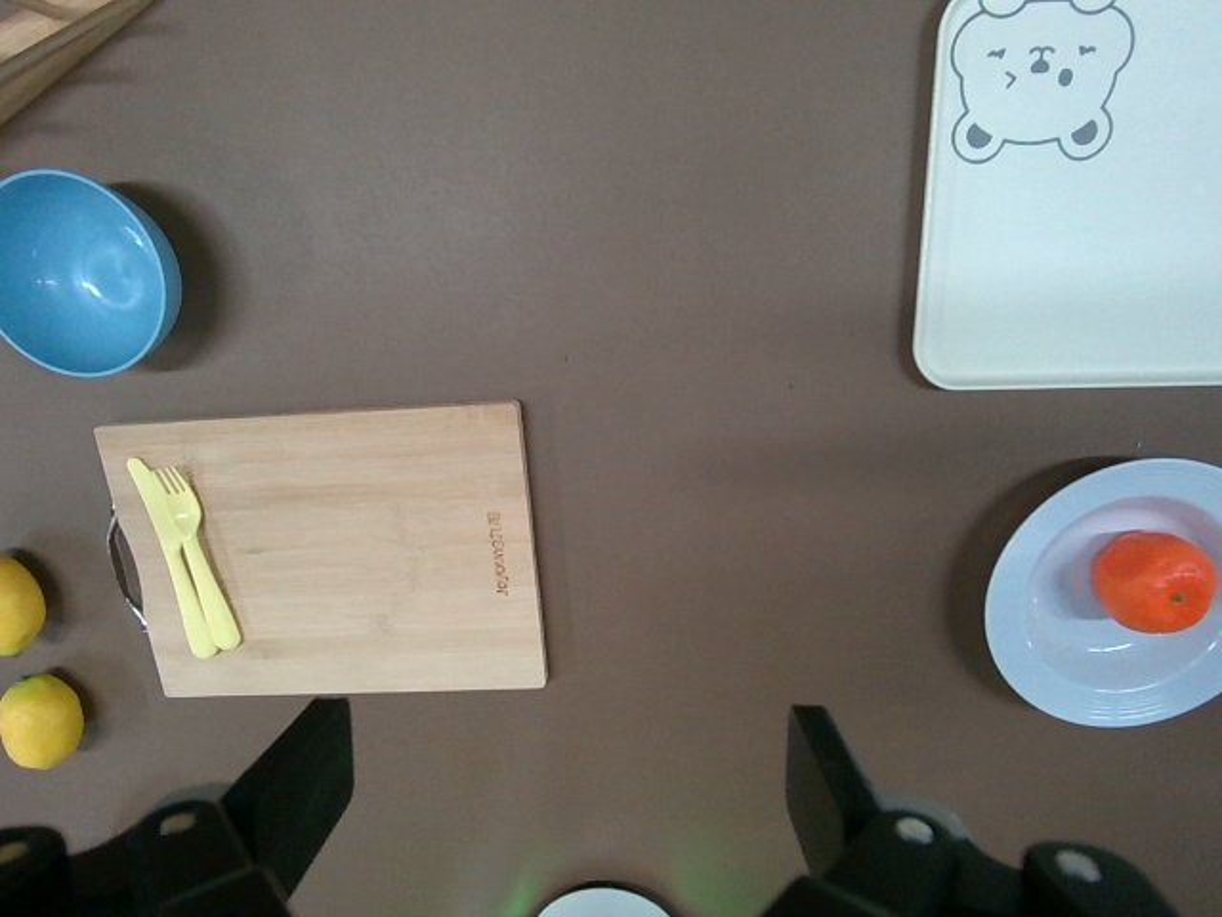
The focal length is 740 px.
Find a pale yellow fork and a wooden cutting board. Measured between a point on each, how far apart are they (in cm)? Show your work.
Pale yellow fork: at (180, 497), depth ≈ 57.1 cm
Wooden cutting board: at (367, 533), depth ≈ 58.0 cm
Offset in the image plane ≈ 14.7 cm
Depth offset = 58.0 - 57.1 = 0.9 cm
Straight-line distance = √(offset in the image plane² + depth offset²) = √(14.7² + 0.9²) = 14.7 cm
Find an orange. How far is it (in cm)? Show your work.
Pixel: (1152, 577)
Edges: (1155, 532), (1155, 633)
Apparent span = 633 - 532 = 101 px
Actual span ≈ 7.3 cm
Distance = focal length × actual span / apparent span = 740 × 7.3 / 101 = 53.5 cm
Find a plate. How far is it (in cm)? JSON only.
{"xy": [1079, 667], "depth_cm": 58.2}
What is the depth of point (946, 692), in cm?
61.3
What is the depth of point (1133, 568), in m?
0.530
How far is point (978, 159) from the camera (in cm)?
49.9
